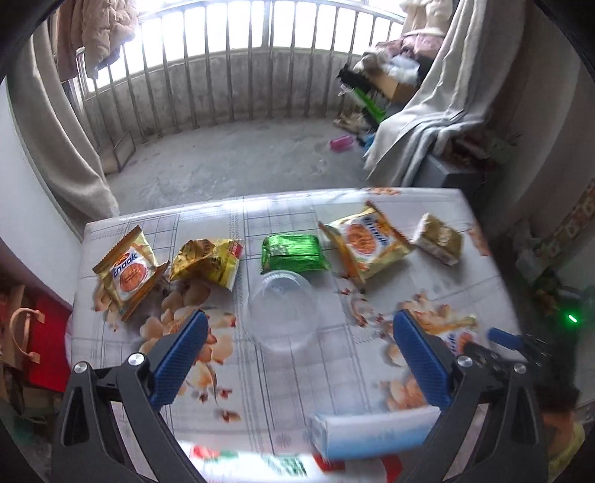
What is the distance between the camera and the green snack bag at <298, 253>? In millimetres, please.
Somewhere near 254 millimetres.
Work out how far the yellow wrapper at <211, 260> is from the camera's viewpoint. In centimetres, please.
I'd say 22.9 centimetres.
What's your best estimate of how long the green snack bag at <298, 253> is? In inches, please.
I'd put the green snack bag at <298, 253> at 2.7 inches.
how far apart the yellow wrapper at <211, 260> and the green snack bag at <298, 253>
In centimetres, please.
approx 9.5 centimetres
